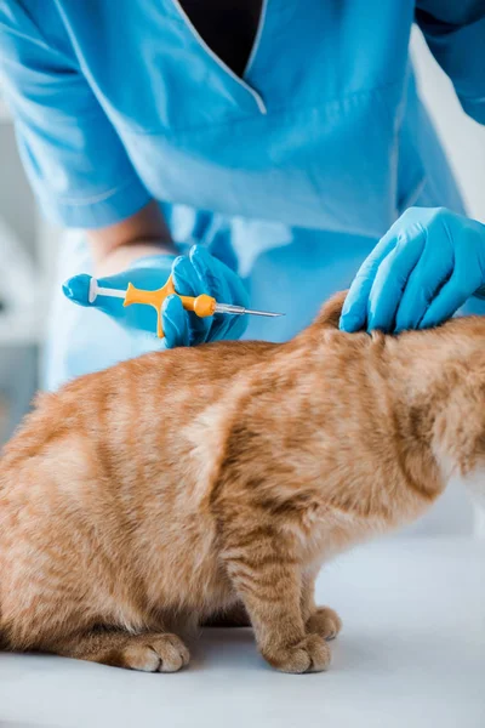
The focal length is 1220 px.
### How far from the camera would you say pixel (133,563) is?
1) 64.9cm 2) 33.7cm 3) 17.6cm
1

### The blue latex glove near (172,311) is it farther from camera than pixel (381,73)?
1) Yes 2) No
2

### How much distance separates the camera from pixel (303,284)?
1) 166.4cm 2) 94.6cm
2

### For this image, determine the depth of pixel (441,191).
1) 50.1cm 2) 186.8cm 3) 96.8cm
3

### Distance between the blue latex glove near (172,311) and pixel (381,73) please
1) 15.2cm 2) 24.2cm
2

